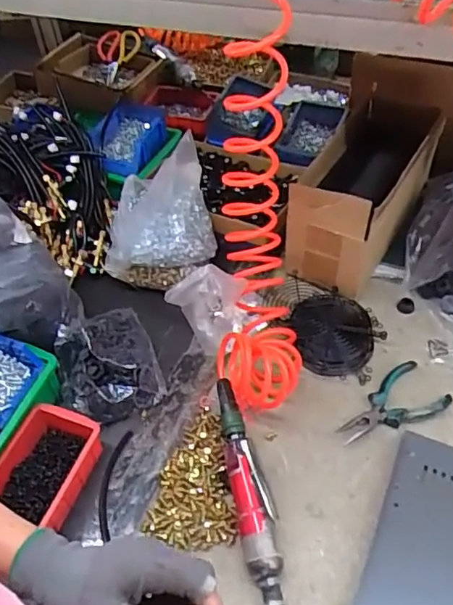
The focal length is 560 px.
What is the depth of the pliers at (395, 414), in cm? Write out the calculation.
Opposite edges: (417, 365), (346, 441)
True size parallel to the image plane ≈ 12.9 cm
Size in the image = √((417 - 346)² + (441 - 365)²) = 104 px
Depth = focal length · true size / size in the image = 560 · 12.9 / 104 = 69.5 cm
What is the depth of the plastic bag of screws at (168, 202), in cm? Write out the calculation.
Opposite edges: (183, 135), (183, 278)
True size parallel to the image plane ≈ 22.0 cm
Size in the image = 278 - 135 = 143 px
Depth = focal length · true size / size in the image = 560 · 22.0 / 143 = 86.2 cm
